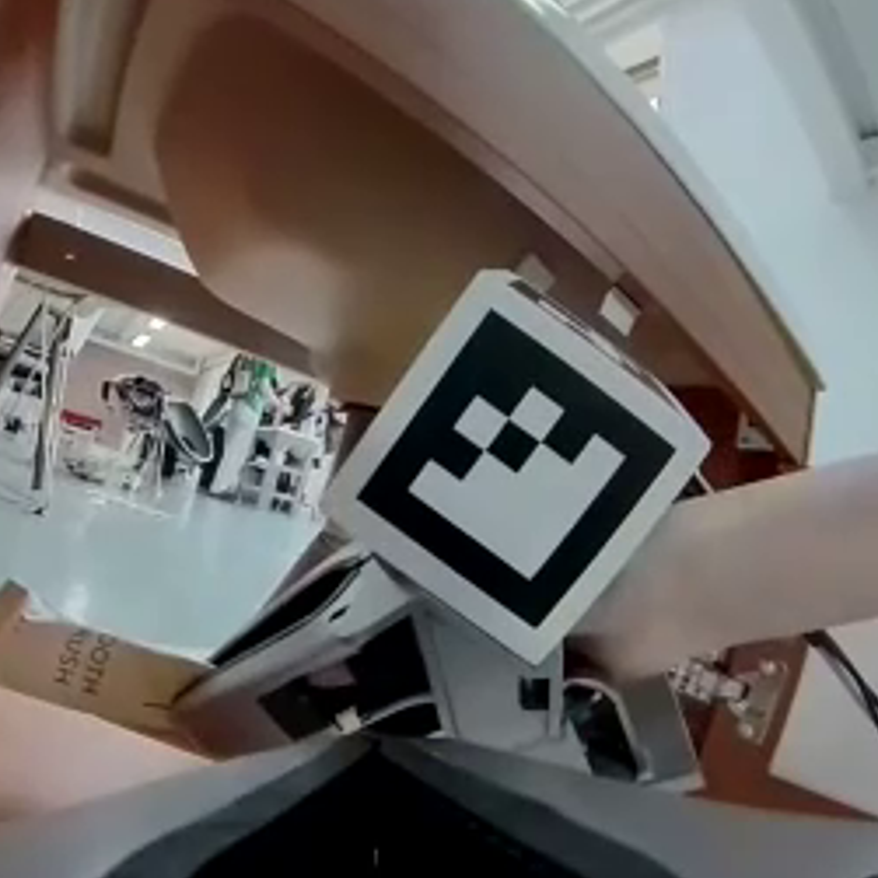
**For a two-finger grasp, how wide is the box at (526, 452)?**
roughly 62 mm

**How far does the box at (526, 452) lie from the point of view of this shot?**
roughly 111 mm

